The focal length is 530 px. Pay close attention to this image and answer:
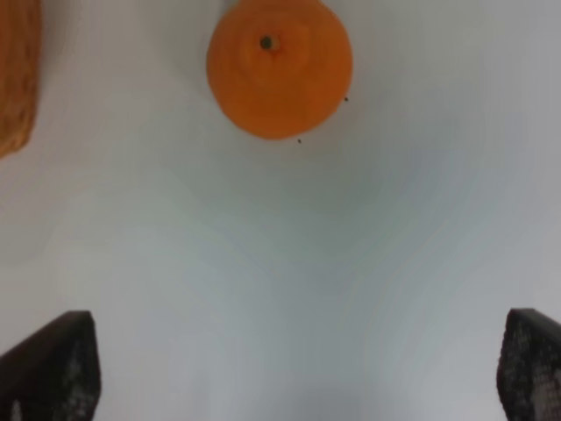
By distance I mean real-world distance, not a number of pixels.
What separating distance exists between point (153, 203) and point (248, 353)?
4.50 inches

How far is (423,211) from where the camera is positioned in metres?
0.329

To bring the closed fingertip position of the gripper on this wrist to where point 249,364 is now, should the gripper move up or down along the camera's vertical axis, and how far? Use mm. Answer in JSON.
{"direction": "down", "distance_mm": 65}

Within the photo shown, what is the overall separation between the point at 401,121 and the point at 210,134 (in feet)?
0.397

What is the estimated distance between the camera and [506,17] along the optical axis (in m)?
0.324

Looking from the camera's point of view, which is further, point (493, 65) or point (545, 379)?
point (493, 65)

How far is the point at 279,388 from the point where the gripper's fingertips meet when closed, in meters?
0.231

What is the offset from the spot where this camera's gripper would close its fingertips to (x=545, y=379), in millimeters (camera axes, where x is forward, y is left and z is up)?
(-18, -46, -1)

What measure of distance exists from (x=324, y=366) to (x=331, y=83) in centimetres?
17.3

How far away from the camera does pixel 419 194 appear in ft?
1.079

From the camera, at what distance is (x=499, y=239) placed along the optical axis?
1.064 ft

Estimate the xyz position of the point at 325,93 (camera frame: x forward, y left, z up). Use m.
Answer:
(0.291, -0.026, 0.066)

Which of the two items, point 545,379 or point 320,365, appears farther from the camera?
point 320,365

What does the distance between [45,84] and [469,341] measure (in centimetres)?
31.6

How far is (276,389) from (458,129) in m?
0.198

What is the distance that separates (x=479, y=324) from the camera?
0.326 m

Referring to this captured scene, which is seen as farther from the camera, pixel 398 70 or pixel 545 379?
pixel 398 70

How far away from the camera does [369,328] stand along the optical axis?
1.089ft

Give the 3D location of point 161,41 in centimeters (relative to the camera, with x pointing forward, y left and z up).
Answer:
(34.4, 7.6, 11.1)

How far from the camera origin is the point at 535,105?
1.057 feet

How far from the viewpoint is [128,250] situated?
0.345 m

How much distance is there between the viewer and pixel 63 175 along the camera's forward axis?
1.142 feet

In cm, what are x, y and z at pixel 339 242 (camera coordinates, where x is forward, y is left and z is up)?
(33.3, -3.9, -1.8)

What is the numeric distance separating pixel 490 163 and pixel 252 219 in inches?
5.92

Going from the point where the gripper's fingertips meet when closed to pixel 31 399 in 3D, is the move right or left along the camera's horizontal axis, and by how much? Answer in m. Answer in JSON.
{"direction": "left", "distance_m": 0.047}
